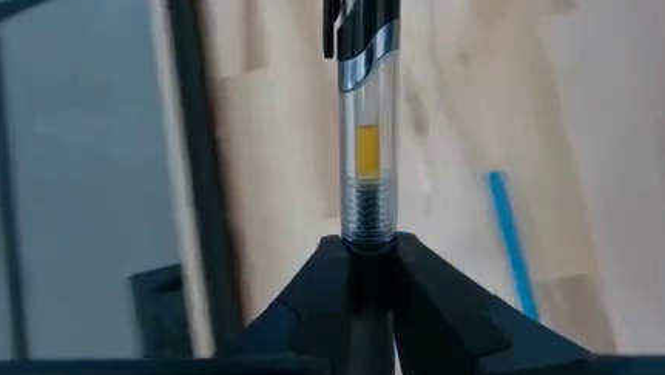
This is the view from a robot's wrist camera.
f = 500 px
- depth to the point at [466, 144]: 0.3 meters
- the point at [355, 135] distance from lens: 0.1 meters
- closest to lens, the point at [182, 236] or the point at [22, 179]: the point at [182, 236]
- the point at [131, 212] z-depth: 1.5 meters
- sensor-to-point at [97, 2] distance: 1.6 meters
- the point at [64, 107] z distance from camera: 1.6 meters
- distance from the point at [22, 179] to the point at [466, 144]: 1.8 meters
